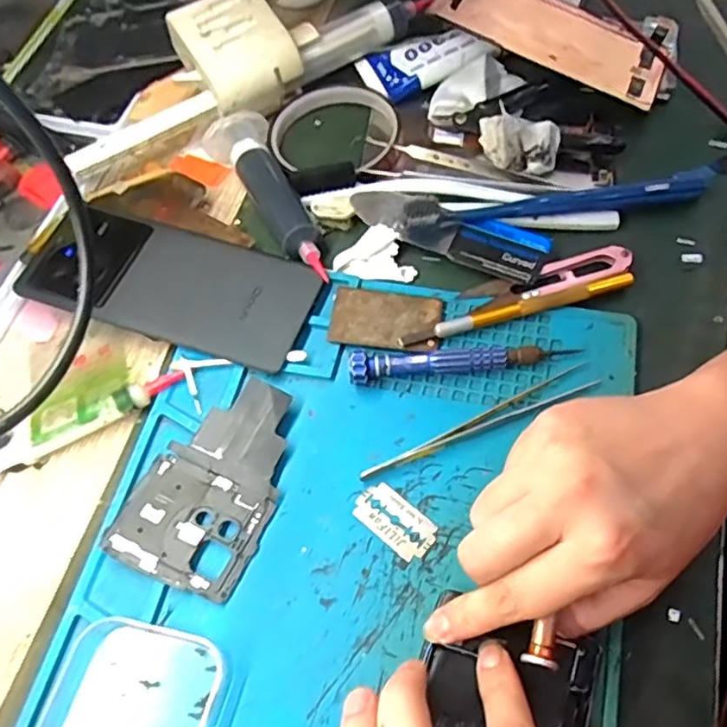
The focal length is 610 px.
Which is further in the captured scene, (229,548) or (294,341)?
(294,341)

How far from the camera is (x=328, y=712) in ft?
0.82

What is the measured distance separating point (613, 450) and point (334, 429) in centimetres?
14.6

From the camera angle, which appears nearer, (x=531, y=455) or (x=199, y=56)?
(x=531, y=455)

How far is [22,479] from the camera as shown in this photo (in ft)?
1.09

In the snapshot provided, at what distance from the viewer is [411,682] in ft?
0.71

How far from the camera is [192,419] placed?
0.33 m

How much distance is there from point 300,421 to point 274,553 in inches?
2.75

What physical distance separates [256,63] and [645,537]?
1.180 ft

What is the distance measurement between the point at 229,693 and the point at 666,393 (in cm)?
23.3

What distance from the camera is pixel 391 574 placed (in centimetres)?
27.8

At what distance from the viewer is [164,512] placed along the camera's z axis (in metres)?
0.30

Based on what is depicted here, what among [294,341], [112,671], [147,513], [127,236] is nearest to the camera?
[112,671]

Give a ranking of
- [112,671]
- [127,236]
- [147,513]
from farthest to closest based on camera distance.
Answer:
[127,236], [147,513], [112,671]

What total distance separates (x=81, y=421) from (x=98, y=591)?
84 millimetres

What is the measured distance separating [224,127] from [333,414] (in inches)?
8.42

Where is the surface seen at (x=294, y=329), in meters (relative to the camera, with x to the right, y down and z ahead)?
(-0.037, -0.017, 0.350)

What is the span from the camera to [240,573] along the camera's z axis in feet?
0.94

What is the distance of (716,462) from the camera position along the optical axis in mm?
232

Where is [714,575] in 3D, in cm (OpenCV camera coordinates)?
(16.4, 9.9, 26.0)

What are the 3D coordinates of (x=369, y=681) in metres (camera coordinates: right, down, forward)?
(0.002, 0.139, 0.255)

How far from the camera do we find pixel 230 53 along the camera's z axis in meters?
0.41

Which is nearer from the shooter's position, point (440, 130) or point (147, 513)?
point (147, 513)
